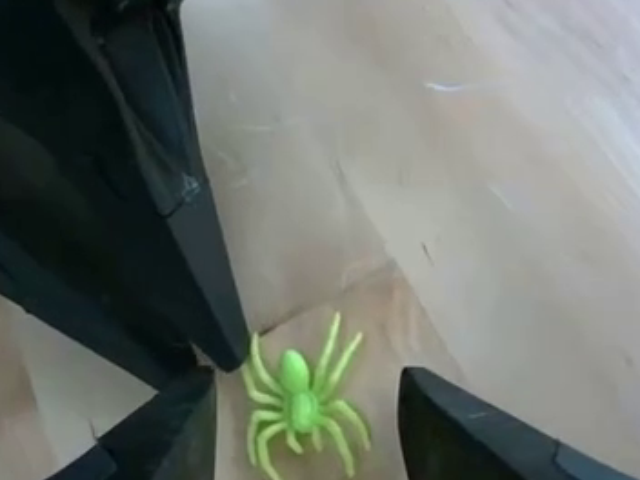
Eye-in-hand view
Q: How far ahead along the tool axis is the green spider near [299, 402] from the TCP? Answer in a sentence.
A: The axial distance from the jaws to the green spider near [299, 402] is 0.7 cm.
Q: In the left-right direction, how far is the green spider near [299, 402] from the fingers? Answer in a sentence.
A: Laterally, the green spider near [299, 402] lies away from the gripper tips by 0.4 cm left.
